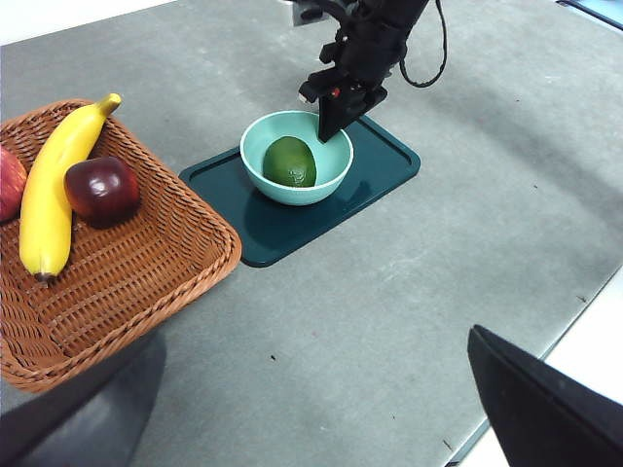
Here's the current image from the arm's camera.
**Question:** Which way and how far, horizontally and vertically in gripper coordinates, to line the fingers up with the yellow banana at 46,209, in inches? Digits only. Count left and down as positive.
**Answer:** (9.8, 2.0)

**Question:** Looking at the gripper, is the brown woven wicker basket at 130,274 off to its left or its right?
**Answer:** left

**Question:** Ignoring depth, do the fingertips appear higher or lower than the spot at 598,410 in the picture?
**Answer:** higher

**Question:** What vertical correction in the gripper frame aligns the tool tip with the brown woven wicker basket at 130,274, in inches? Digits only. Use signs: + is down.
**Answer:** 4.4

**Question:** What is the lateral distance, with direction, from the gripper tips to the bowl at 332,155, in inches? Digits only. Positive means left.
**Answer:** -0.6

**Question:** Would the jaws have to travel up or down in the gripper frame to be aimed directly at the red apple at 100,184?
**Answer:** down

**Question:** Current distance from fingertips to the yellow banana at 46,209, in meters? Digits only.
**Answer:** 0.380

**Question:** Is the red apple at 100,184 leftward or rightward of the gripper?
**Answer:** left

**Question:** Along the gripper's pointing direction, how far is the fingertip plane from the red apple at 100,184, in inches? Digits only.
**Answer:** 11.5

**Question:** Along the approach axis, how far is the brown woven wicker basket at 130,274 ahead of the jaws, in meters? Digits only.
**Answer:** 0.272

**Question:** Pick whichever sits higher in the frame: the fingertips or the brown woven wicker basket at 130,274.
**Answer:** the brown woven wicker basket at 130,274

